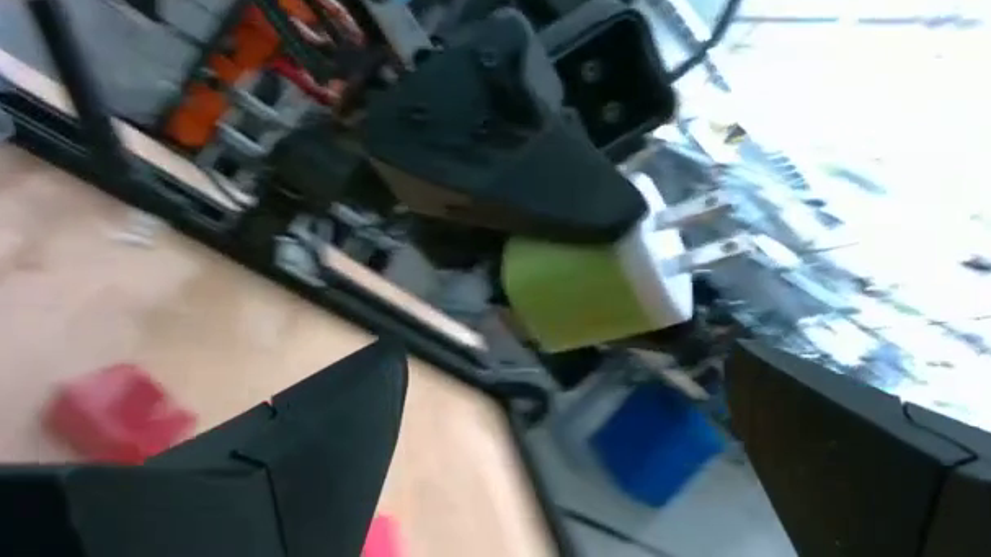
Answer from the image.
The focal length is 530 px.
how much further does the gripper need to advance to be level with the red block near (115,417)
14.3 cm.
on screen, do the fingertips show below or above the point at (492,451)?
Above.
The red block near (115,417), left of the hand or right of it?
Left.
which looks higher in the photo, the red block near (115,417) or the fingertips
The fingertips.
